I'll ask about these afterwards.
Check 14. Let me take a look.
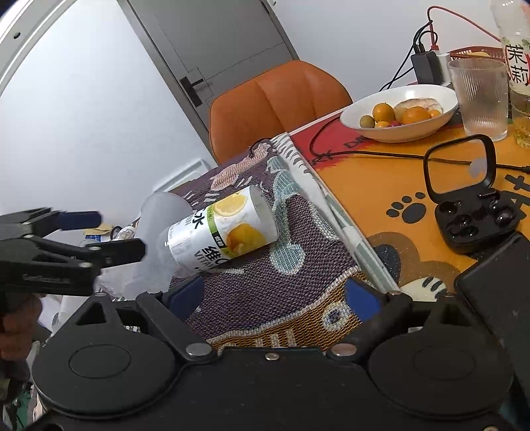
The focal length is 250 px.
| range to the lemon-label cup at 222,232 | 0.226 metres |
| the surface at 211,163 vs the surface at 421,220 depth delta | 1.536 metres |
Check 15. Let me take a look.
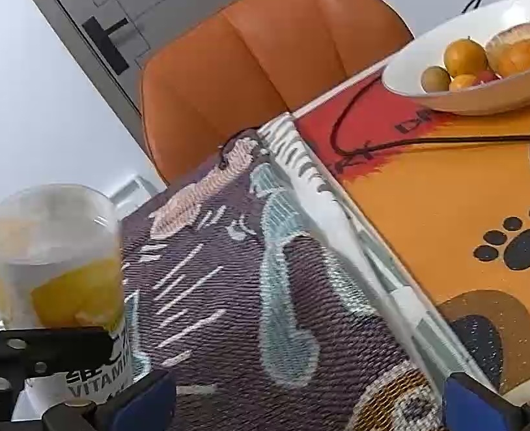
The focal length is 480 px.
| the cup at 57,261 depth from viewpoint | 0.167 metres |
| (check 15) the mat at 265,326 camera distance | 0.261 metres |
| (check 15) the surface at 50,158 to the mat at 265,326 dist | 1.656 metres |
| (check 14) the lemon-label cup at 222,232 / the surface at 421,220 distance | 0.182 metres |
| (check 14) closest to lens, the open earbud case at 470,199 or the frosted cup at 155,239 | the open earbud case |
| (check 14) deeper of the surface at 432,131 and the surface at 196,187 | the surface at 196,187 |
